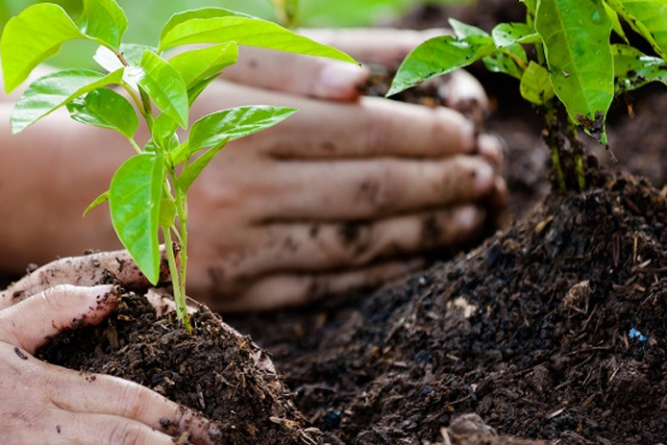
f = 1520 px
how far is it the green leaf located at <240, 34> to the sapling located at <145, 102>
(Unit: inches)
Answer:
~1.6 inches
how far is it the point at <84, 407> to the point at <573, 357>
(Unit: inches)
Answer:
~6.7 inches
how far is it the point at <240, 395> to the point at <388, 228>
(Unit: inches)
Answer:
~8.3 inches
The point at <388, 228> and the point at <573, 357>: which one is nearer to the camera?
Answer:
the point at <573, 357>
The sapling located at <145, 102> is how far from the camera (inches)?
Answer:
~20.0 inches
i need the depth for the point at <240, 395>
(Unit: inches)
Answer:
~20.5 inches
